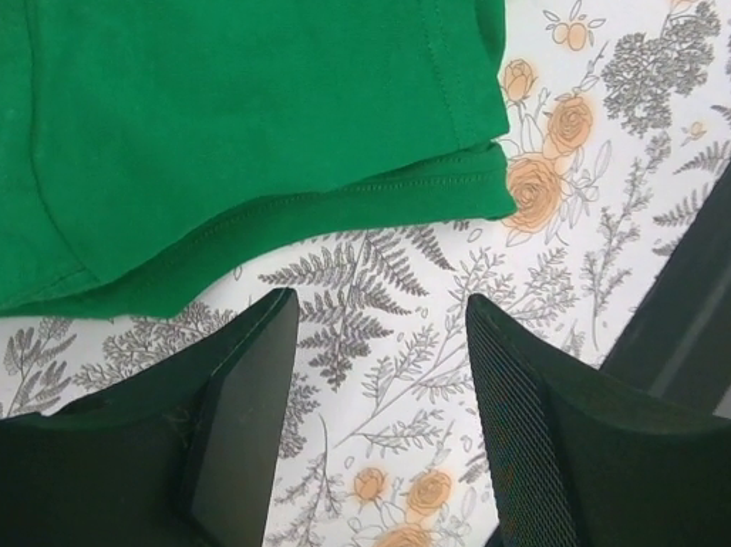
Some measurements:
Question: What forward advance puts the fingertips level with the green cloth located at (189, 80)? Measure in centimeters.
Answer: 6.9 cm

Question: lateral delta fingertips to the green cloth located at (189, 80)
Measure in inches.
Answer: Left: 2.4 in

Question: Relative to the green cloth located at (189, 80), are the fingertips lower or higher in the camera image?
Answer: Lower

